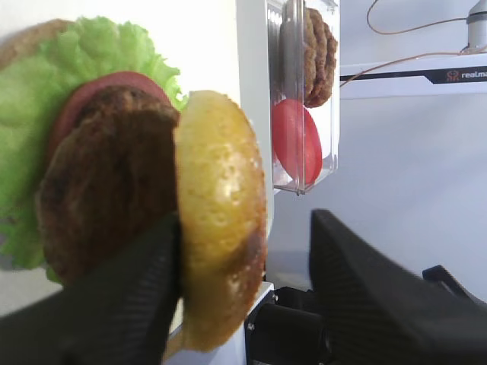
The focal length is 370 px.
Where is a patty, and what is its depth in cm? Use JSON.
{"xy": [109, 182], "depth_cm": 12.8}
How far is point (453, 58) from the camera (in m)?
1.035
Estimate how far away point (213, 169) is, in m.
0.102
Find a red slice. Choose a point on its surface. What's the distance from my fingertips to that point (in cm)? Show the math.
Where the fingertips would meet: pixel (247, 250), depth ≈ 12.1 cm
Red slice: pixel (290, 134), depth ≈ 31.7 cm
Forward = object depth − fingertip depth = 31.7 − 12.1 = 19.6 cm
Right of the fingertips ≈ 3.8 cm
Down from the fingertips ≈ -5.4 cm
Total distance = √(forward² + right² + down²) = √(19.6² + 3.8² + (-5.4)²) = 20.7 cm
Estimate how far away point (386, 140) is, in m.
1.385
